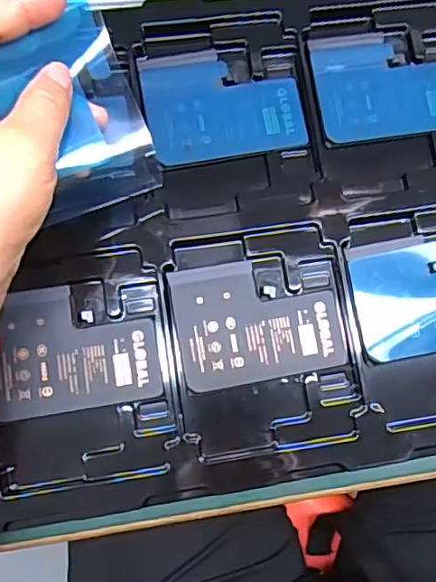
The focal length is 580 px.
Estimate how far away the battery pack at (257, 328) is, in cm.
31.7
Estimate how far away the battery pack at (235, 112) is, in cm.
33.6
